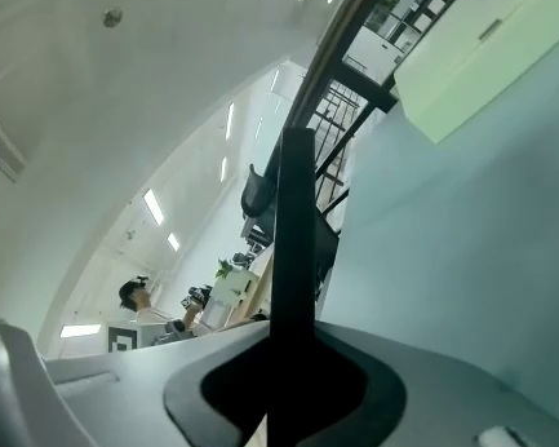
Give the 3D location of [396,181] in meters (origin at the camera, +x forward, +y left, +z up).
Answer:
(0.234, -0.159, 0.058)

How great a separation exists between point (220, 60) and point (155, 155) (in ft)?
6.24

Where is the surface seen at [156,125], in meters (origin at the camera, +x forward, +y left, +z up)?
(1.883, 1.390, 1.091)

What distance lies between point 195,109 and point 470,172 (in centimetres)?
281.1

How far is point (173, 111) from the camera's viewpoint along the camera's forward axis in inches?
79.37

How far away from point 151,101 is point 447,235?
2.74m

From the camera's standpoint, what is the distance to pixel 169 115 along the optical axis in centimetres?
198.4

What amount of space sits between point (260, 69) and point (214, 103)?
1368mm

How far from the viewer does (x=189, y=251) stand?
5.17 metres

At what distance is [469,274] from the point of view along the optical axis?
94 mm

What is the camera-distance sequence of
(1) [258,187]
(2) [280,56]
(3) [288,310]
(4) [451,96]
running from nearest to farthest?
(3) [288,310], (4) [451,96], (1) [258,187], (2) [280,56]

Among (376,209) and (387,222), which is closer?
(387,222)

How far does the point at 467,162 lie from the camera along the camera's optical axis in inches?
5.05

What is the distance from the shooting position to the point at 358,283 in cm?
21.5

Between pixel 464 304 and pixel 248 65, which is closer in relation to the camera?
pixel 464 304

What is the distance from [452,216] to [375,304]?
4.29 inches

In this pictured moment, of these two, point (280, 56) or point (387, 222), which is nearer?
point (387, 222)

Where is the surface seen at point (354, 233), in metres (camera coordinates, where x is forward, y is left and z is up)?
(0.287, -0.116, -0.015)

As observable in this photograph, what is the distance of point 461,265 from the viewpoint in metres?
0.10

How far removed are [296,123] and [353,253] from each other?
23.42 inches

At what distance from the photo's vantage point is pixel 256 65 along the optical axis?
291.8cm

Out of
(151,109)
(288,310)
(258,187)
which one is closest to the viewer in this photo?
(288,310)

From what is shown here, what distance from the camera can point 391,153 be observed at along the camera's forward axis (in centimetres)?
28.1
